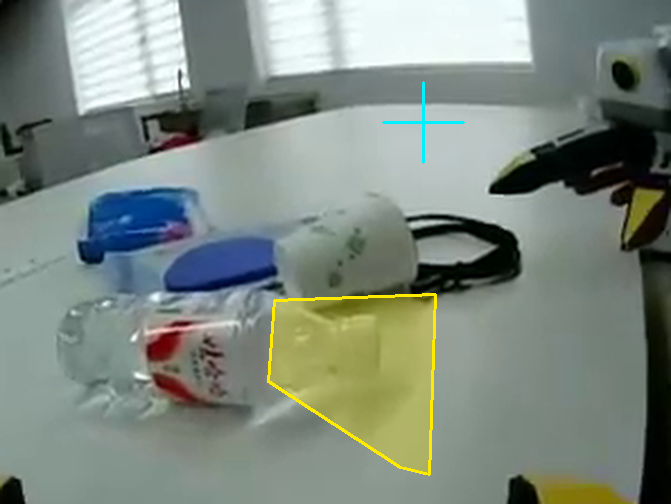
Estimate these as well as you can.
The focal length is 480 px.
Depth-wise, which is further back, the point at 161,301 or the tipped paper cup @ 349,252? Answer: The tipped paper cup @ 349,252
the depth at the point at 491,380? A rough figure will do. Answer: 10 in
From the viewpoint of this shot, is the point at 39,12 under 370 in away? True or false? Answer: True
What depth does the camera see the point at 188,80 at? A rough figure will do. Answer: 128 in
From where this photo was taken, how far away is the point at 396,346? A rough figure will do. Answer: 11 in
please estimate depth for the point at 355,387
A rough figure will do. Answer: 10 in
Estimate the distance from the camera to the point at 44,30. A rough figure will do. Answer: 155 in
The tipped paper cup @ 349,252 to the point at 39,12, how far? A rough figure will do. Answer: 211 in
